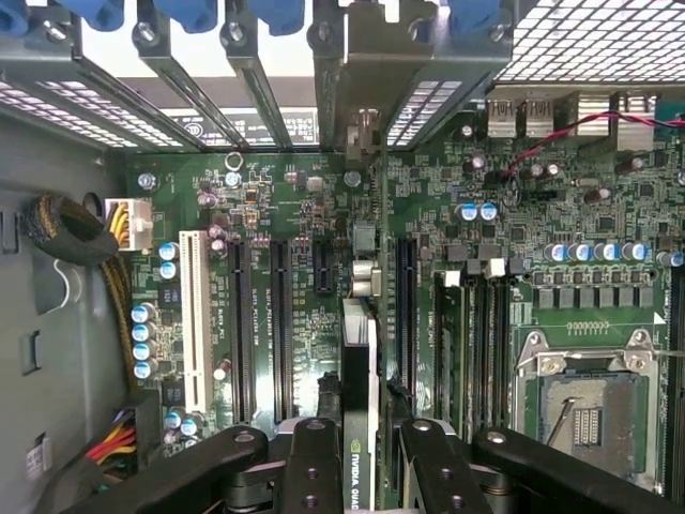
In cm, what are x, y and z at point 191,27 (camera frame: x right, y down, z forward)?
(-3.3, -5.2, 9.2)

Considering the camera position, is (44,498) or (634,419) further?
(634,419)

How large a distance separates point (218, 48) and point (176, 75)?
0.02m

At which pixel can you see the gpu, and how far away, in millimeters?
(359, 364), 134 millimeters

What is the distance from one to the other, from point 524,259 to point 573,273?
0.085 ft

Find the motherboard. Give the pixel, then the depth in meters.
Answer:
(289, 322), 0.210 meters

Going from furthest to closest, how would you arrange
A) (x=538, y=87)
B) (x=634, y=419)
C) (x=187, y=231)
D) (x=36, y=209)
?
(x=634, y=419) > (x=187, y=231) > (x=538, y=87) > (x=36, y=209)

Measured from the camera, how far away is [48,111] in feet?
0.45

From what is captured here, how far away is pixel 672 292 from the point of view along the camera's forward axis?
0.22 metres

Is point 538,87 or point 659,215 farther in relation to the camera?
point 659,215

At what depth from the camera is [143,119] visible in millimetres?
150

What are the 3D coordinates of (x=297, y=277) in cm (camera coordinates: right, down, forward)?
(-2.2, 0.8, 20.9)

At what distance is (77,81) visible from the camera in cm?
11.1

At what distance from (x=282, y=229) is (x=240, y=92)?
0.09 m

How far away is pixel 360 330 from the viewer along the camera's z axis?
0.14 meters

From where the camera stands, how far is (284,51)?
10.2 cm

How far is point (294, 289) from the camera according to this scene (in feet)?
0.69

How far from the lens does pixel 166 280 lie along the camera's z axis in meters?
0.20

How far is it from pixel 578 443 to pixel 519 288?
0.288 ft
